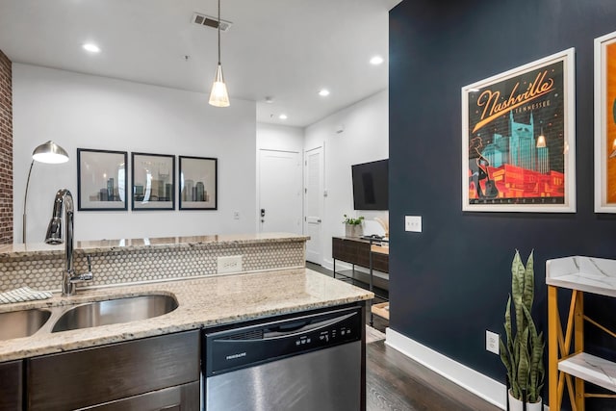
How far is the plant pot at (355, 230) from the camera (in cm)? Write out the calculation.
Edges: (344, 230), (363, 230)
Real size: about 28.7 cm
Size in the image = 363 - 344 = 19 px
Focal length: about 320 px
Depth = focal length * real size / size in the image = 320 * 28.7 / 19 = 483.4 cm
